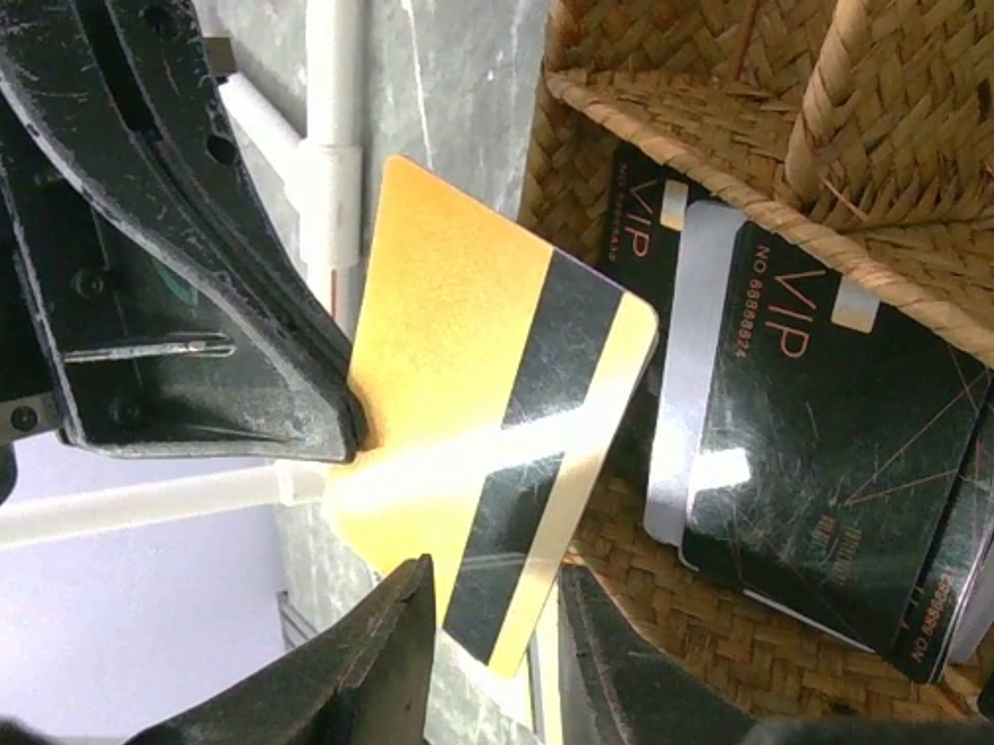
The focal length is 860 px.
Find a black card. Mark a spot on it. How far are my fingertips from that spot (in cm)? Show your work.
Where the fingertips would meet: at (493, 576), depth ≈ 14.9 cm
Black card: at (845, 403), depth ≈ 17.8 cm
Forward = object depth − fingertip depth = 17.8 − 14.9 = 2.9 cm
Right of the fingertips ≈ 7.2 cm
Down from the fingertips ≈ -3.2 cm
Total distance = √(forward² + right² + down²) = √(2.9² + 7.2² + (-3.2)²) = 8.4 cm
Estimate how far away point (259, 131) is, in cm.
57.1
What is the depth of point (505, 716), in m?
0.439
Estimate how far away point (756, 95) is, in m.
0.207
